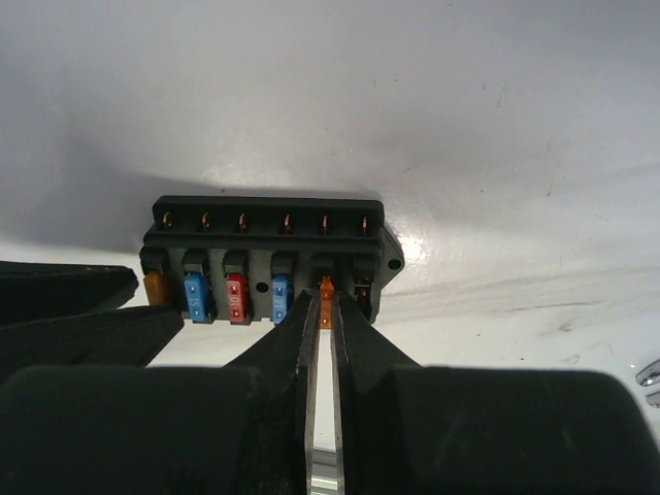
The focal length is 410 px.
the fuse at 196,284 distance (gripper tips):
4.6 cm
